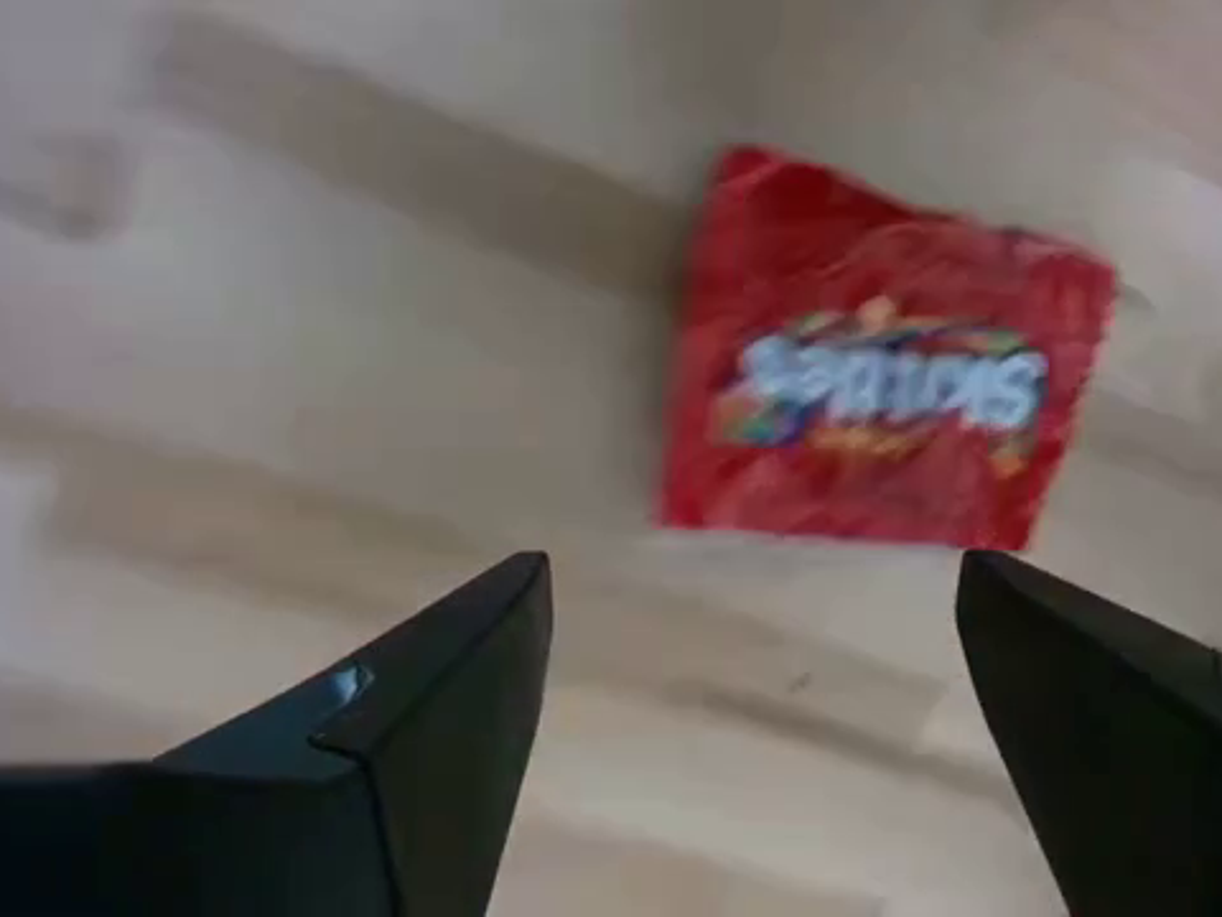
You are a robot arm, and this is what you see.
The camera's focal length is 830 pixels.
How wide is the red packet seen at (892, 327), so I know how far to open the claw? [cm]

The red packet seen at (892, 327) has a width of 7.9 cm.

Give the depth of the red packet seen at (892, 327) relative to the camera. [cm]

Seen from the camera, the red packet seen at (892, 327) lies at a depth of 15.3 cm.

